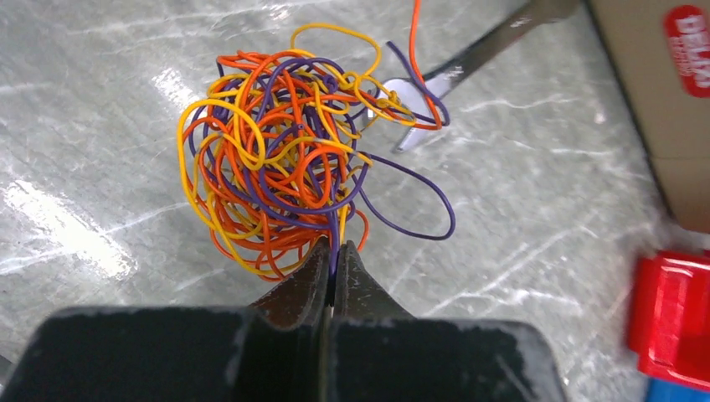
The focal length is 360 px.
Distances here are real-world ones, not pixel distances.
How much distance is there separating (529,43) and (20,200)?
1.160ft

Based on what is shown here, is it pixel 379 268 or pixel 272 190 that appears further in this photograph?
pixel 379 268

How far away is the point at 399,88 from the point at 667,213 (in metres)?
0.364

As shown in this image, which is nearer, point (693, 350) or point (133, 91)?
point (133, 91)

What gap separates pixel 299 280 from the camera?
0.096 metres

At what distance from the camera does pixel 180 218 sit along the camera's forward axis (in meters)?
0.205

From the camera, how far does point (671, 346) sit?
349mm

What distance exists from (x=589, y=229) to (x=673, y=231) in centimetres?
14.7

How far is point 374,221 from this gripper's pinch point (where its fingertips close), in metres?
0.107

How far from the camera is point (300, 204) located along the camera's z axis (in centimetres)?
14.8

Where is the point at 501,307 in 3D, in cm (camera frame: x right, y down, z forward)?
(12.7, 9.0, 31.1)

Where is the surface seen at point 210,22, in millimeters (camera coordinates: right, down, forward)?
(-80, -101, 201)

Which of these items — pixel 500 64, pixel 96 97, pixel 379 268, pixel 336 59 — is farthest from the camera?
pixel 500 64

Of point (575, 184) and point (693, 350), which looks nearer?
point (575, 184)

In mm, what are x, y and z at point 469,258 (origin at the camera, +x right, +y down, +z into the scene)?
(93, 44, 291)

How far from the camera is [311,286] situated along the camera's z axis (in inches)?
3.65

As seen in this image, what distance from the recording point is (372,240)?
0.837ft

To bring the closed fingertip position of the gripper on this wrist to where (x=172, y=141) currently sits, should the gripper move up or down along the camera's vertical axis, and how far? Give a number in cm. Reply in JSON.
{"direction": "up", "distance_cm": 5.2}

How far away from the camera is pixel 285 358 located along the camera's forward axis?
0.047 metres

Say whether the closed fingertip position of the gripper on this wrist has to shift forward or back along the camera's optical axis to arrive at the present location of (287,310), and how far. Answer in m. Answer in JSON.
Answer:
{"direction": "back", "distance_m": 0.073}

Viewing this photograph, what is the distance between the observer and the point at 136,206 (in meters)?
0.196

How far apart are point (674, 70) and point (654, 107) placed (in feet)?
0.140

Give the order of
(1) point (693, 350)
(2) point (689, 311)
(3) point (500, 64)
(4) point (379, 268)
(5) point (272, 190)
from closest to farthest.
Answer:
1. (5) point (272, 190)
2. (4) point (379, 268)
3. (3) point (500, 64)
4. (1) point (693, 350)
5. (2) point (689, 311)

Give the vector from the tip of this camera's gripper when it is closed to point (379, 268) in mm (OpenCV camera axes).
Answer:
(24, 29, 110)

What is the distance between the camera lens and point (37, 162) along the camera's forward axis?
0.582ft

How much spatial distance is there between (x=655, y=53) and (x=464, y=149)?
180 mm

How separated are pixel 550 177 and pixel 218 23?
11.31 inches
